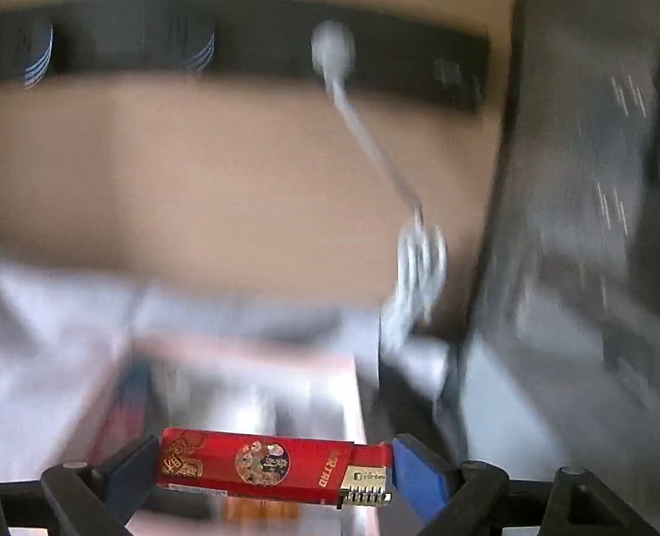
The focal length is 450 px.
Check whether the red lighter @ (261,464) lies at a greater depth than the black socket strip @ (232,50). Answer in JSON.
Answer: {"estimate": false}
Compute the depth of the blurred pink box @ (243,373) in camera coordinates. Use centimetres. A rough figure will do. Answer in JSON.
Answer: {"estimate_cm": 37}
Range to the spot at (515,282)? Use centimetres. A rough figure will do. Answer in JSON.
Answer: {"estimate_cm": 33}
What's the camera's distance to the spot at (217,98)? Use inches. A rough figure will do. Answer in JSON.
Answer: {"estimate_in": 15}
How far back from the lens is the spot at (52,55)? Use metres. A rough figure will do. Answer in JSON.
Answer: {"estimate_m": 0.33}
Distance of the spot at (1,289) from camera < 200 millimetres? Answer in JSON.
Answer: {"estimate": false}
